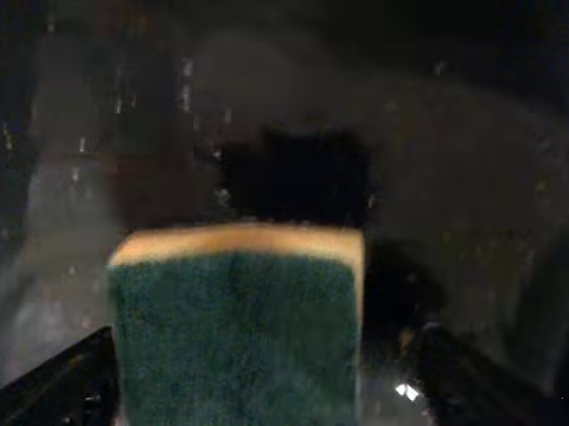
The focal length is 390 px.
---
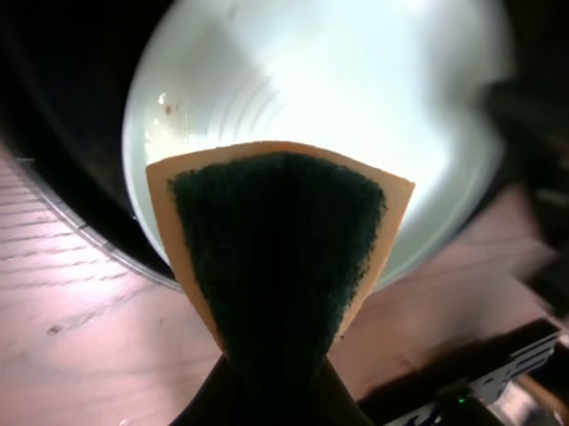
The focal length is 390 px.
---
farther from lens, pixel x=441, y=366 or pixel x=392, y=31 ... Pixel x=441, y=366.
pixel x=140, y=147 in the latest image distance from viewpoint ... 6.5 inches.
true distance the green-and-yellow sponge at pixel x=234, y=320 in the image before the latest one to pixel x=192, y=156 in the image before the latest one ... 1.8 inches.
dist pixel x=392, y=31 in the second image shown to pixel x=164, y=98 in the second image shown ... 4.7 inches.
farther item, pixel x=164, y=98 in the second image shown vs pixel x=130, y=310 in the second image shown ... Pixel x=130, y=310 in the second image shown.
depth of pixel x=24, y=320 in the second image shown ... 7.2 inches.
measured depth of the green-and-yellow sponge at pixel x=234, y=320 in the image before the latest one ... 3.1 inches.
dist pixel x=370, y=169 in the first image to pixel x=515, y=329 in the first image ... 2.3 inches.
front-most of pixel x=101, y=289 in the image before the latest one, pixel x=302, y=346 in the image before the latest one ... Pixel x=302, y=346 in the image before the latest one.
